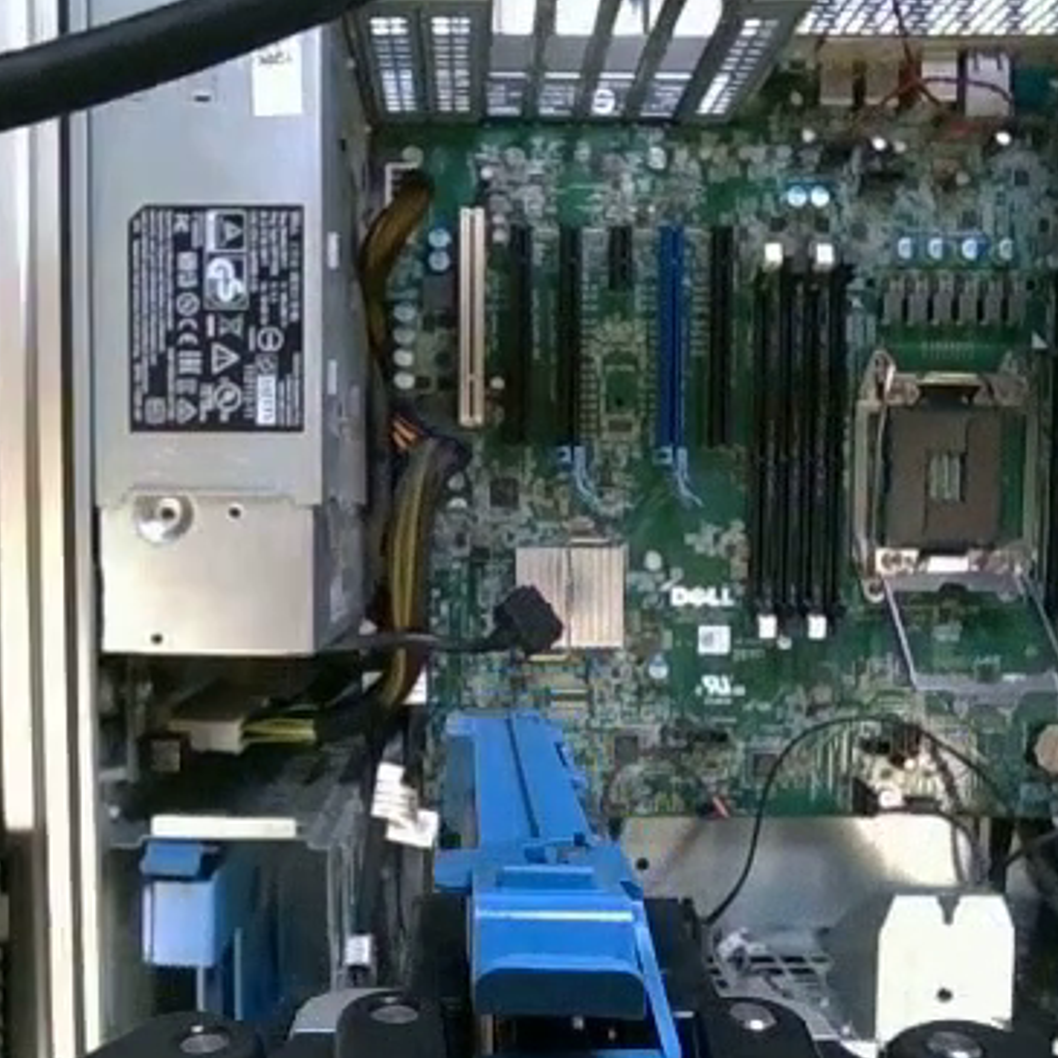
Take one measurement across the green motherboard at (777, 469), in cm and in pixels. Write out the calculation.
Physical size ≈ 26.8 cm
Edge pixels: (775, 101), (780, 748)
Size in pixels = sqrt((780 - 775)^2 + (748 - 101)^2) = 647 px
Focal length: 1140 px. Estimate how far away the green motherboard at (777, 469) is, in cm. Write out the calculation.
Depth = focal length * physical size / size in pixels = 1140 * 26.8 / 647 = 47.2 cm
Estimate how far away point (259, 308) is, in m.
0.33
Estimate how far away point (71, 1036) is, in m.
0.51
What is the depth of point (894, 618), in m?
0.48
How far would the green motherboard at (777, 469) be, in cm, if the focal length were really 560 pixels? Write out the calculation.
Depth = focal length * physical size / size in pixels = 560 * 26.8 / 647 = 23.2 cm
